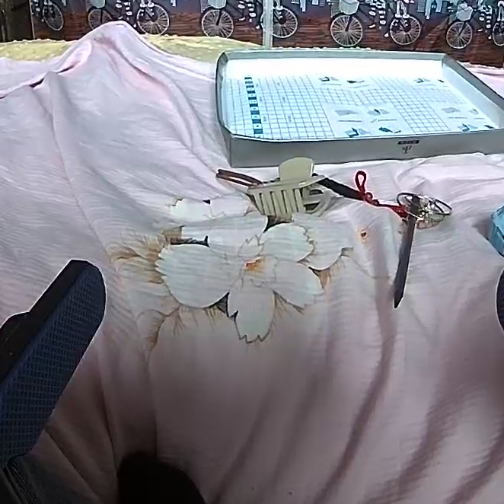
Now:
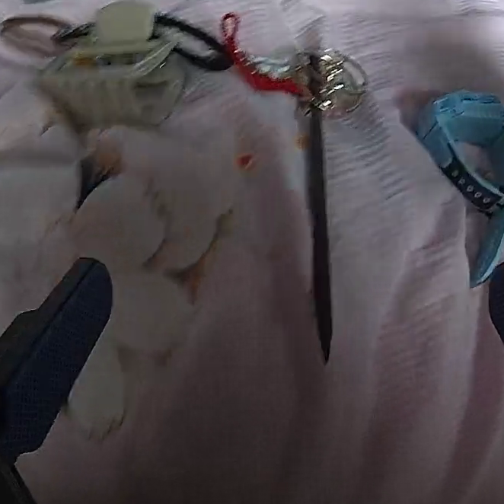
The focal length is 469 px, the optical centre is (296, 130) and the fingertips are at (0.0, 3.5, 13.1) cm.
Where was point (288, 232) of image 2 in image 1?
[387, 268]
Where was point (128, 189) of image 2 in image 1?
[294, 229]
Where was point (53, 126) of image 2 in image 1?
[252, 212]
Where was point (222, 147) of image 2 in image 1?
[350, 226]
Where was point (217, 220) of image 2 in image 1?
[342, 249]
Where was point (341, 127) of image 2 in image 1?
[428, 228]
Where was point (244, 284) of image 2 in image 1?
[356, 285]
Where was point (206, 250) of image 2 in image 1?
[334, 262]
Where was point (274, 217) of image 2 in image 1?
[379, 261]
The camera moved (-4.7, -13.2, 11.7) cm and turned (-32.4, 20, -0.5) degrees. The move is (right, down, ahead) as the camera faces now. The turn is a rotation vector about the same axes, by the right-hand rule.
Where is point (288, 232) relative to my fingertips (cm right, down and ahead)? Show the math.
Match in image 1: (387, 268)
Lens distortion: small
Without the rotation = (387, 268) rotated by (32.4, -20, 0.5) degrees = (217, -7)
Parallax in y = -7 - 232 = -239 px
Pixels from centre = -7 - 130 = -137 px
Depth = (focal length * move down - pixels from centre * move ahead) / parallax = (469 * (-13.2) - (-137) * 11.7) / (-239) = (-6190.8 - (-1602.9)) / (-239) = -4587.9 / (-239) = 19.2 cm
Right of the camera = (x - centre x) * depth / focal length = (288 - 296) * 19.2 / 469 = -0.3 cm
Down from the camera = (y - centre y) * depth / focal length = (232 - 130) * 19.2 / 469 = 4.2 cm
From the fingertips = (right, down, depth) - fingertips = (-0.3, 4.2, 19.2) - (0.0, 3.5, 13.1) = (-0.3, 0.7, 6.1) cm
Between the fingers? no
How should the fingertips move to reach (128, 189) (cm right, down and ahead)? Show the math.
Match in image 1: (294, 229)
Lens distortion: small
Without the rotation = (294, 229) rotated by (32.4, -20, 0.5) degrees = (114, -52)
Parallax in y = -52 - 189 = -241 px
Pixels from centre = -52 - 130 = -182 px
Depth = (focal length * move down - pixels from centre * move ahead) / parallax = (469 * (-13.2) - (-182) * 11.7) / (-241) = (-6190.8 - (-2129.4)) / (-241) = -4061.4 / (-241) = 16.9 cm
Right of the camera ~ -6.4 cm
Down from the camera ~ 2.2 cm
From the fingertips = (right, down, depth) - fingertips = (-6.4, 2.2, 16.9) - (0.0, 3.5, 13.1) = (-6.4, -1.3, 3.8) cm
Between the fingers? no
